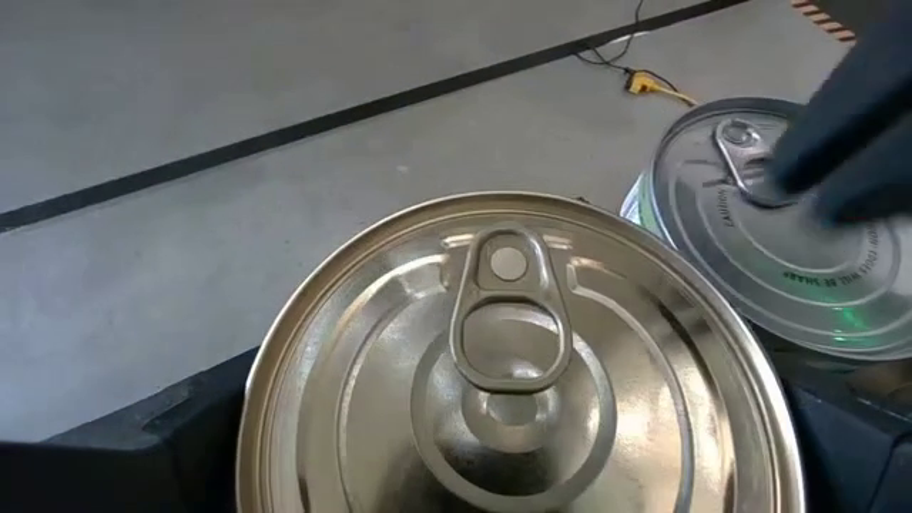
If you stood in front of the camera, facing it, which way, right or left, would you turn your head to look straight at the silver lid at 784,227?
left

If the gold lid at 515,355 were knocked directly away from the silver lid at 784,227, would it slide toward the right or left edge of the picture?
left

Scanning the photo bottom row first and moving up, which gets encountered earlier, the silver lid at 784,227 or the gold lid at 515,355?
the gold lid

Assuming identical actual sizes, which would cover more pixels: the gold lid at 515,355 or the silver lid at 784,227?
the gold lid

